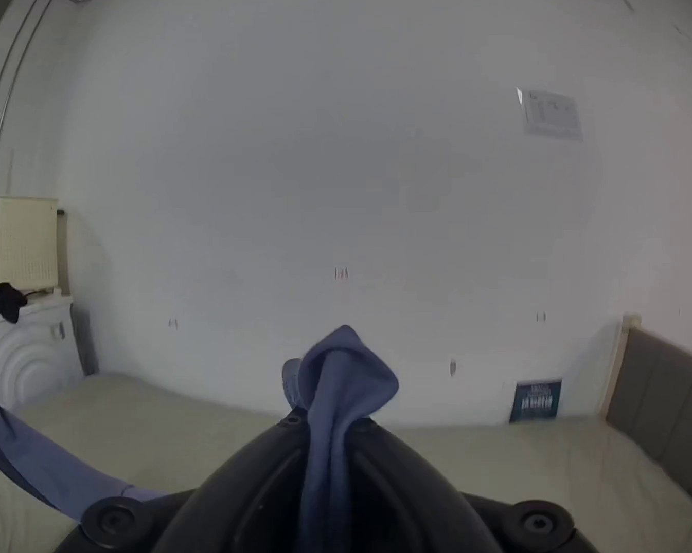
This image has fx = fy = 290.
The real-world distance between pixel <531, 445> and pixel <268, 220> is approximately 1014 millimetres.
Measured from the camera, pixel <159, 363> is 991 millimetres away.
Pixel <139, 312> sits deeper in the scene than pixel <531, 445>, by 366 millimetres.
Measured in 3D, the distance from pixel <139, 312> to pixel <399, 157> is 1117 millimetres.
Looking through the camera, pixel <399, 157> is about 778 millimetres away.
